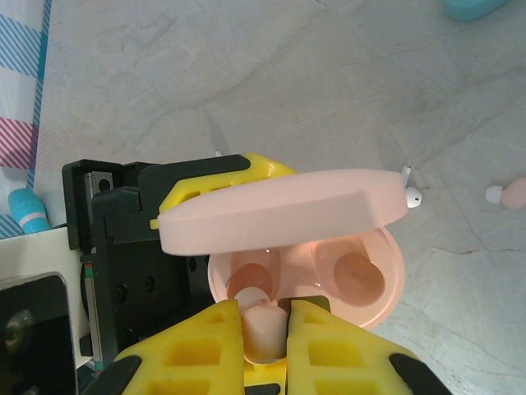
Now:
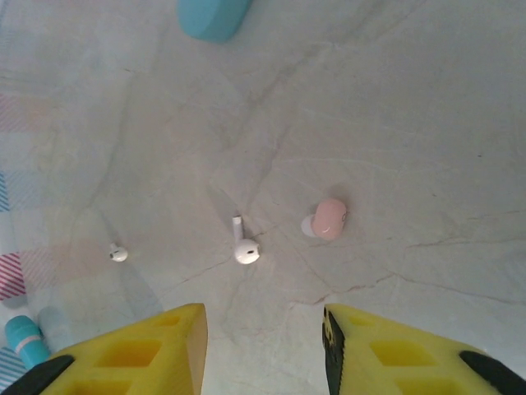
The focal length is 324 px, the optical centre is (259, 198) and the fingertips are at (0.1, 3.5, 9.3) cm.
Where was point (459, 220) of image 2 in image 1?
out of view
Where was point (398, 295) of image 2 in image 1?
out of view
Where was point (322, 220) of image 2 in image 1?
[518, 192]
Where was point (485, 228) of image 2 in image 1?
out of view
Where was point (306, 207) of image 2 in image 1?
[489, 180]
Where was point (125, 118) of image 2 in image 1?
[292, 42]
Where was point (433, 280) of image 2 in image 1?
out of view
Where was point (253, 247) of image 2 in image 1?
[419, 196]
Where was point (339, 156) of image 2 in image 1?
out of view
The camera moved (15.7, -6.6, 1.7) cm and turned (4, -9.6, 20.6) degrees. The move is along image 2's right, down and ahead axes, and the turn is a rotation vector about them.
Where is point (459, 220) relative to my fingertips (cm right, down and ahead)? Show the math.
Match in image 1: out of view, so can't triangulate
Depth ≈ 13.4 cm
Right of the camera = (x - centre x) · depth / focal length = (459 - 259) · 13.4 / 324 = 8.3 cm
Down from the camera = (y - centre y) · depth / focal length = (220 - 198) · 13.4 / 324 = 0.9 cm
From the fingertips = (right, down, depth) - fingertips = (8.3, 0.9, 13.4) - (0.1, 3.5, 9.3) = (8.2, -2.6, 4.1) cm
Between the fingers? no
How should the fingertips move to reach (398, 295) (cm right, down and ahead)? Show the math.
Match in image 1: out of view, so can't triangulate
Depth ≈ 15.4 cm
Right of the camera = (x - centre x) · depth / focal length = (398 - 259) · 15.4 / 324 = 6.6 cm
Down from the camera = (y - centre y) · depth / focal length = (295 - 198) · 15.4 / 324 = 4.6 cm
From the fingertips = (right, down, depth) - fingertips = (6.6, 4.6, 15.4) - (0.1, 3.5, 9.3) = (6.5, 1.1, 6.1) cm
Between the fingers? no
